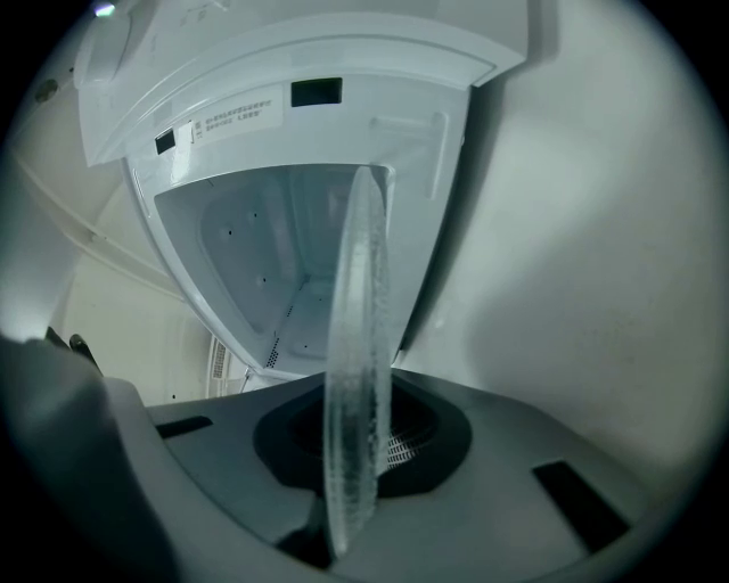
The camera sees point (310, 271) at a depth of 17 in.
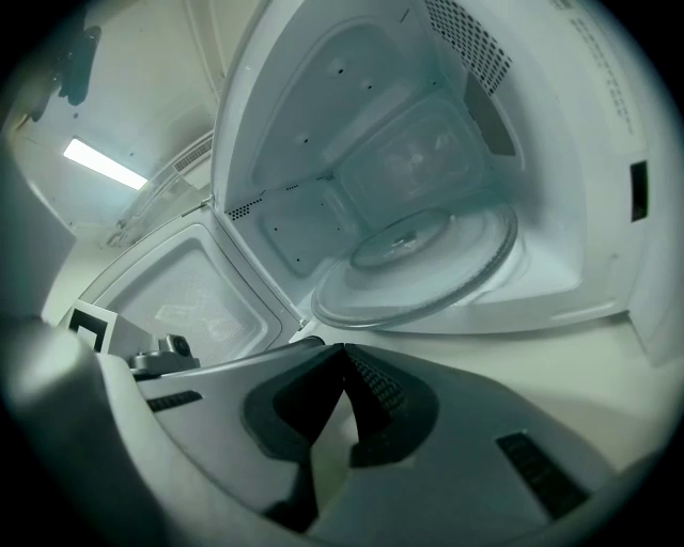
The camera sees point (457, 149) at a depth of 7 in.
